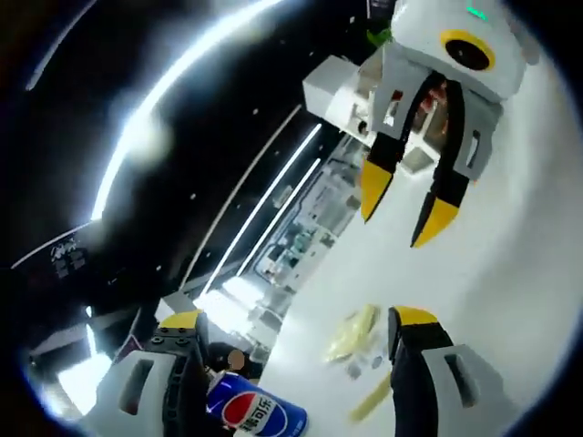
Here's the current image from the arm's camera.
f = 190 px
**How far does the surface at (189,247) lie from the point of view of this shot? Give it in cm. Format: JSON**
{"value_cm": 333.1}

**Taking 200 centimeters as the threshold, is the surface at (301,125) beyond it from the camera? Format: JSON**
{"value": true}

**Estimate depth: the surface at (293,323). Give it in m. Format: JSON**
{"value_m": 0.571}

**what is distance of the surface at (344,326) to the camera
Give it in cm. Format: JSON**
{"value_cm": 24.0}

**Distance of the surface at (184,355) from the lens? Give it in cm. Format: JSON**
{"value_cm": 5.9}

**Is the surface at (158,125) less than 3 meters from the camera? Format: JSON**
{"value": true}

